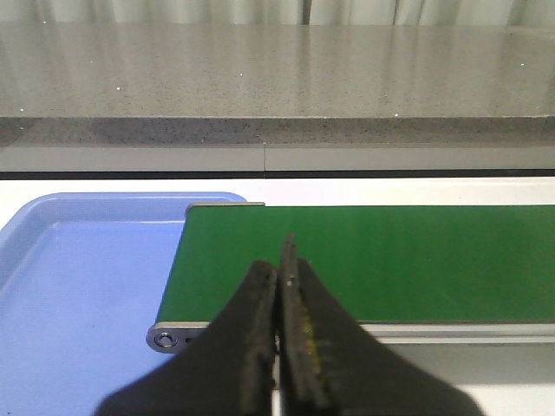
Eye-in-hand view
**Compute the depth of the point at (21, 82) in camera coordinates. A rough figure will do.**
0.67 m

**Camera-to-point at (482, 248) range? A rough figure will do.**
0.38 m

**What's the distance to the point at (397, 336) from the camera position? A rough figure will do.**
0.31 m

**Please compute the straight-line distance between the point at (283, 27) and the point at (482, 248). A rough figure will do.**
0.83 m

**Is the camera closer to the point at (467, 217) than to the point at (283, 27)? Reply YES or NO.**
YES

